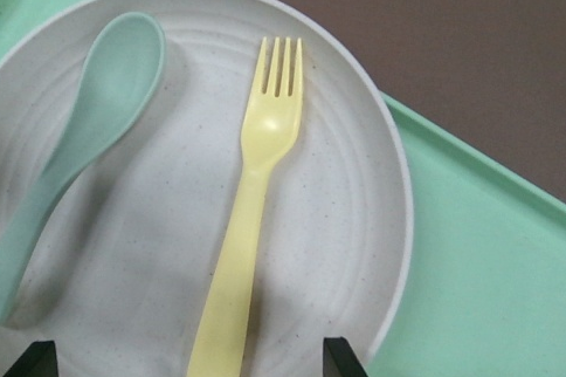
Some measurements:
Would panning the wrist camera slightly left bring the tray @ (490, 334) nearer the image centre? Answer: no
Is the tray @ (490, 334) farther from the left or right edge of the photo? Answer: left
